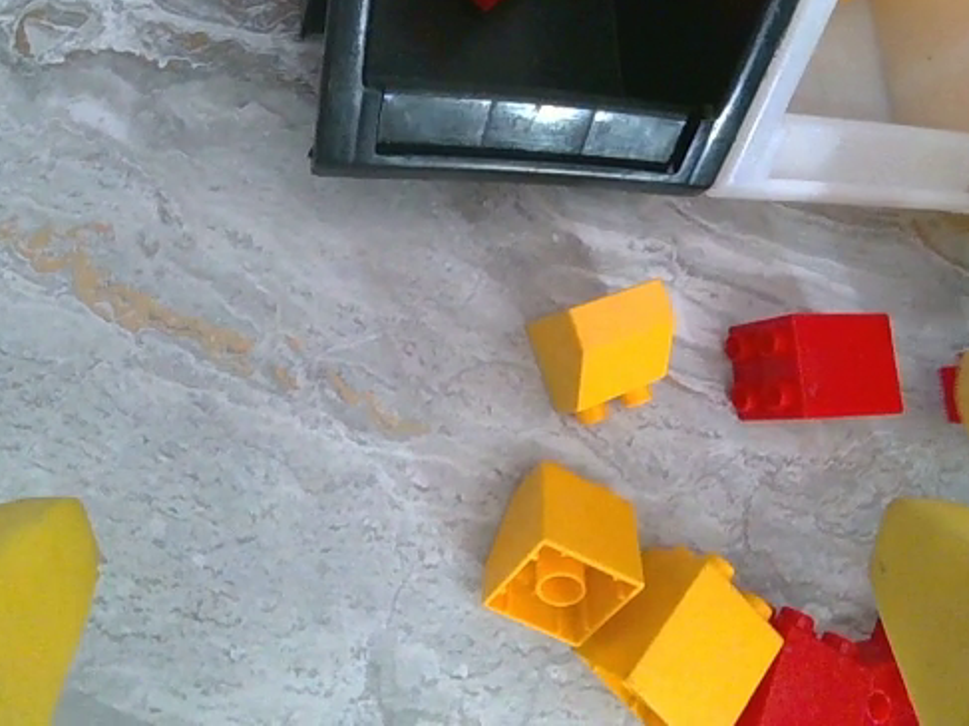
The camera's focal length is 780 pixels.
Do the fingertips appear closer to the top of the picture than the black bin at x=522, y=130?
no
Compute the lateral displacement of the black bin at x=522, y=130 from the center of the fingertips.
right by 1.1 centimeters
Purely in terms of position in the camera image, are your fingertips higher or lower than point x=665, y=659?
higher
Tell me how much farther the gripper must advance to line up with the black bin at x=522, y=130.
13.8 centimeters
